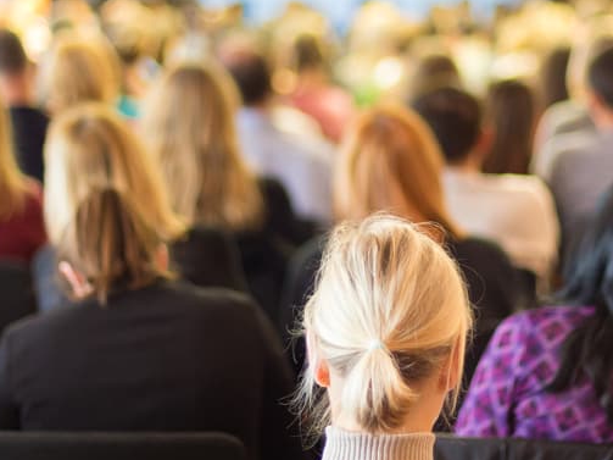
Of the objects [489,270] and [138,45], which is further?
[138,45]

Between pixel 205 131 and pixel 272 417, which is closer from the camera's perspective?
pixel 272 417

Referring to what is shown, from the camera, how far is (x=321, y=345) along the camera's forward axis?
1806 mm

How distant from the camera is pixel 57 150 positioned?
409 cm

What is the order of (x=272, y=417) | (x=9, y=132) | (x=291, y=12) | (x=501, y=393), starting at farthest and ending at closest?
(x=291, y=12) > (x=9, y=132) > (x=272, y=417) > (x=501, y=393)

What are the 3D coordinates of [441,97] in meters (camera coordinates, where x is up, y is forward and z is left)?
(0.44, 4.96, -0.45)

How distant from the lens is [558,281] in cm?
537

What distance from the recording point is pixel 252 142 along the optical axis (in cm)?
652

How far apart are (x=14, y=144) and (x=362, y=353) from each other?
15.3 ft

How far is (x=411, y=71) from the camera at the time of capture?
785 centimetres

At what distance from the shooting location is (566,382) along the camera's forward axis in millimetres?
2665

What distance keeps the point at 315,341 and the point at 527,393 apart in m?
0.95

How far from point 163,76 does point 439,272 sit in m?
3.70

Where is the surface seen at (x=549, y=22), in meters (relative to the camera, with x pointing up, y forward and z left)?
(1.83, 13.25, -2.14)

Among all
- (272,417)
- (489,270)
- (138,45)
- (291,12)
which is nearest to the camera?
(272,417)

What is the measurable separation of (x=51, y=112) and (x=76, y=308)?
12.4ft

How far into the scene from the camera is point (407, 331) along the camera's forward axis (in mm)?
1757

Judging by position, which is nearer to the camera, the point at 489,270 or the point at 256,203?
the point at 489,270

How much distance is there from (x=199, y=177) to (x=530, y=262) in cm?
115

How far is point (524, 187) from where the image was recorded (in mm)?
4922

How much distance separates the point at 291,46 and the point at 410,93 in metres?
1.83

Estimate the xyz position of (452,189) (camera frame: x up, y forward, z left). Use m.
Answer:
(0.13, 4.89, -0.48)

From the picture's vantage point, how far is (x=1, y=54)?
6614mm
